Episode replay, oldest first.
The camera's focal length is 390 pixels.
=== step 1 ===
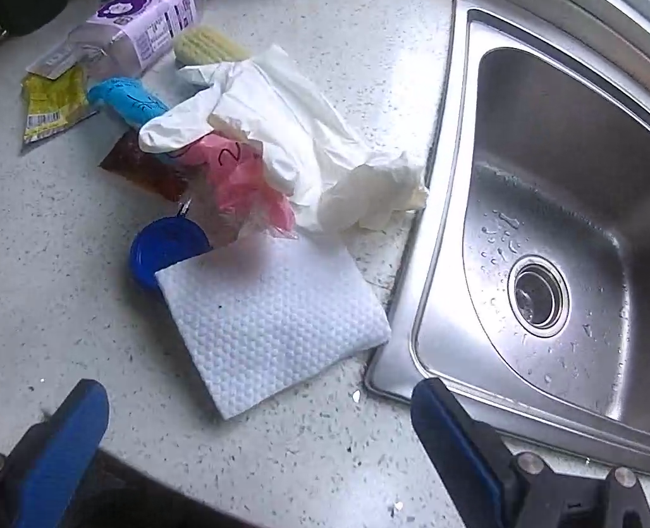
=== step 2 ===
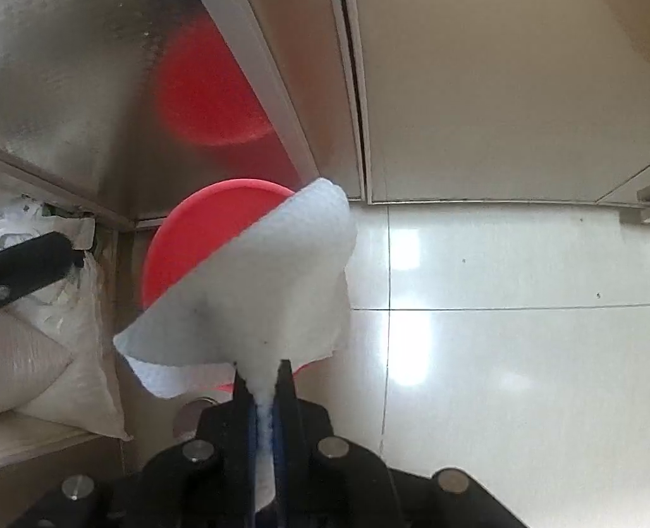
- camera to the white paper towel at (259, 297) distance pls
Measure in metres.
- Looks like 0.129 metres.
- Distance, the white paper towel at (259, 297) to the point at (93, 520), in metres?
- They're about 0.089 metres apart.
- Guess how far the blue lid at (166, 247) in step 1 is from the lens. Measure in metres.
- That's 0.193 metres.
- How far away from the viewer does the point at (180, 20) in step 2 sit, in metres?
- 0.161 metres.
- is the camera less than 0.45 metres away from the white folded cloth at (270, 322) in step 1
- yes
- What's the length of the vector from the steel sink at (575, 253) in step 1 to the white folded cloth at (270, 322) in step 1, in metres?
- About 0.479 metres apart.
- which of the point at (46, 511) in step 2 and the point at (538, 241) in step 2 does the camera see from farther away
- Probably the point at (538, 241) in step 2.
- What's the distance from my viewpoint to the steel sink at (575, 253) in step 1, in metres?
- Looks like 0.466 metres.
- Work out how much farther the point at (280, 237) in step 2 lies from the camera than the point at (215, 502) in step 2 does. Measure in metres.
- The point at (280, 237) in step 2 is farther by 0.070 metres.
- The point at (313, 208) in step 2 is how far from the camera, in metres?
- About 0.140 metres.
